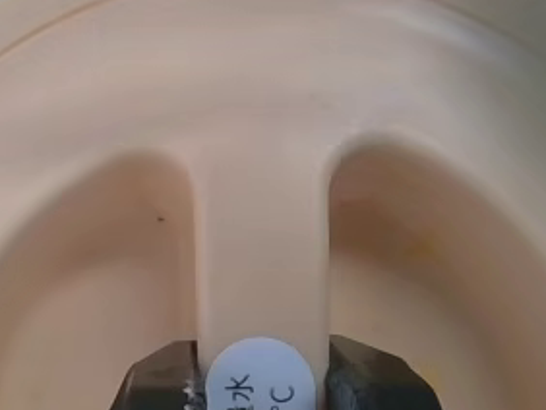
Prompt: I'd like the distance from the camera to point (539, 180). Roughly is fine.
Response: 11 cm.

Prompt: Estimate how far from the lens point (121, 68) is. Roughly is fine.
Response: 11 cm.

Prompt: what's the real distance point (121, 68) to point (455, 163)
Roughly is fine.
Response: 5 cm.

Prompt: I'm trying to figure out if point (281, 391) or point (457, 347) is closer to the camera. Which?
Response: Point (281, 391).

Prompt: How far from the camera would you say point (392, 64) is? Roughly is fine.
Response: 11 cm.

Prompt: Estimate the real-world distance between point (539, 180) and point (457, 347). Roughly is fine.
Response: 3 cm.

Prompt: Find the depth of point (465, 151). Roughly is fine.
Response: 11 cm.

Prompt: How far are point (465, 151) and point (281, 391) from each other? Roughly is fine.
Response: 4 cm.

